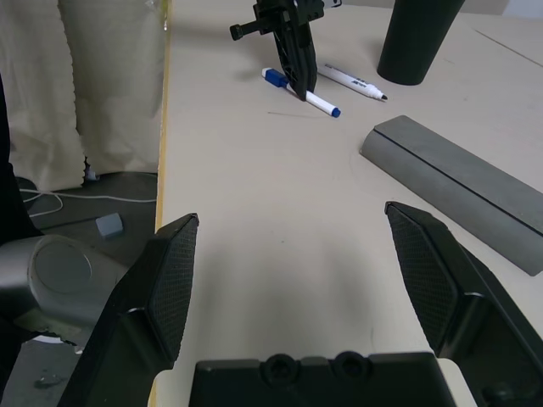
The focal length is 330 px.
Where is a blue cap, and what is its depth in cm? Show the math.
Location: (274, 76)
Opposite edges: (265, 72), (287, 84)
Span in pixels = sqrt((287 - 265)^2 + (84 - 72)^2) = 25 px
Actual span: about 2.7 cm
Depth = focal length * actual span / span in pixels = 330 * 2.7 / 25 = 35.6 cm
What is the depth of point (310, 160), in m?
0.289
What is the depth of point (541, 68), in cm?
51.7
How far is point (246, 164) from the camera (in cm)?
27.4
